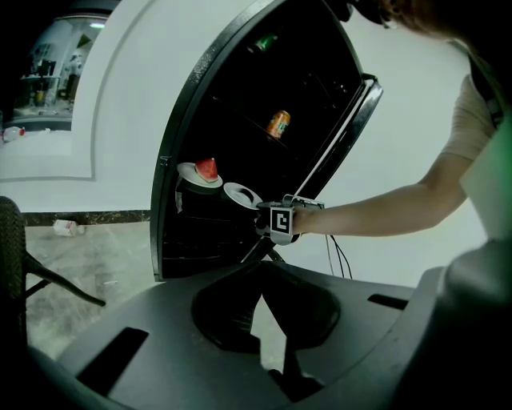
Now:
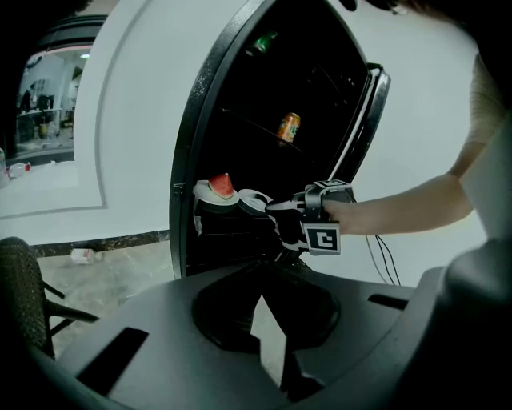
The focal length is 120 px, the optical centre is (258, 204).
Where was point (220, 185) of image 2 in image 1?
[205, 168]
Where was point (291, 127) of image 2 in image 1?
[280, 124]
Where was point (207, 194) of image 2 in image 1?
[192, 176]
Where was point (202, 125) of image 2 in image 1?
[192, 109]
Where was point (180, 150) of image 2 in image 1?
[170, 127]
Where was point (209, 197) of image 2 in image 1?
[193, 178]
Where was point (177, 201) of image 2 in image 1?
[161, 173]
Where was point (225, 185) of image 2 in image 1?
[210, 169]
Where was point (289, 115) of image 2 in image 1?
[280, 112]
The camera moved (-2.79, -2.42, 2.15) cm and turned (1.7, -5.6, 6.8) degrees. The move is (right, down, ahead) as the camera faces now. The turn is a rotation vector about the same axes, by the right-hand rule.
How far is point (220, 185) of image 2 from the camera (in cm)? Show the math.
Same point in image 1: (205, 168)
Lens distortion: small
With the camera's turn undone = (205, 168) rotated by (-1.7, 5.6, -6.8) degrees = (215, 179)
Disparity in y = 179 − 185 = -6 px, too small to triangulate
Depth by eye ≈ 33.6 cm
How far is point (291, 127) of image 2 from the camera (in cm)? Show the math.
Same point in image 1: (280, 124)
Lens distortion: too large to triangulate
Depth by eye ≈ 33.7 cm
